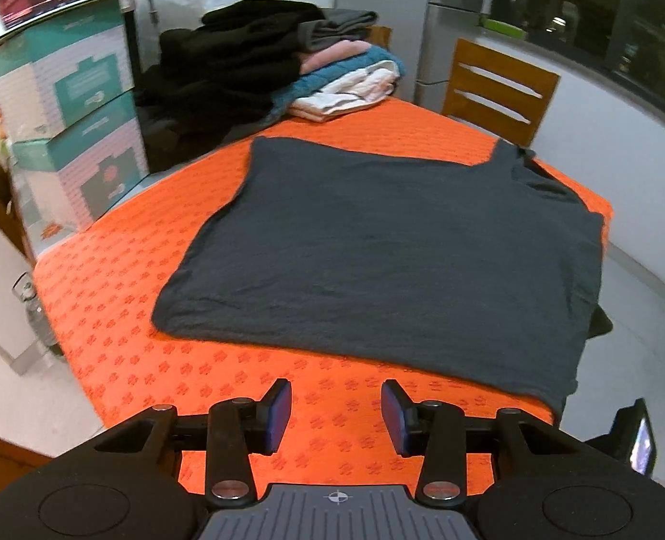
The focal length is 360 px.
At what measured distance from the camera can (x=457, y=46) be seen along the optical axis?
115.2 centimetres

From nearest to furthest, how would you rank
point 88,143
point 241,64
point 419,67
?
point 88,143 → point 241,64 → point 419,67

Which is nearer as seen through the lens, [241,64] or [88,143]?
[88,143]

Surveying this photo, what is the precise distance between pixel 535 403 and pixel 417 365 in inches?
4.72

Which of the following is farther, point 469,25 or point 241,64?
point 469,25

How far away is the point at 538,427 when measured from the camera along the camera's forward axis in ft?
0.249

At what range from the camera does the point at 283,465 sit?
0.242m

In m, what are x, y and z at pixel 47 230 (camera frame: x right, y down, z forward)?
(-0.456, -0.072, 0.437)

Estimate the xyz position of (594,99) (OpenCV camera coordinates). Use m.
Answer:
(1.093, -0.751, 1.086)

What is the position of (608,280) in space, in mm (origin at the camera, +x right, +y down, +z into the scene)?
(1229, 27, 1255)

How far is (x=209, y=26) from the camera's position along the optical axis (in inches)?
20.25

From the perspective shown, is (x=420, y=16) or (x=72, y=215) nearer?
(x=72, y=215)

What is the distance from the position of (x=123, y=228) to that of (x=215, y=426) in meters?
0.455

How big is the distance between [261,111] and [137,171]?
0.243 metres

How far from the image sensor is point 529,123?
110.3cm

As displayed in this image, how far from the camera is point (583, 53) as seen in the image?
1.047 metres

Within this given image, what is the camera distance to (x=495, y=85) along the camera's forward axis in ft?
3.693

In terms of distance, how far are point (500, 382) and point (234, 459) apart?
286 millimetres

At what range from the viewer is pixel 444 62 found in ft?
4.541

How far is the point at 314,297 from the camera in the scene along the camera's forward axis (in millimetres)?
351

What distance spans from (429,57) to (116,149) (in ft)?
4.485

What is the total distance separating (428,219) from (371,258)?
0.110 m

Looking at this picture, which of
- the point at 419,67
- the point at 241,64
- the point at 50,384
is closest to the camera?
the point at 241,64
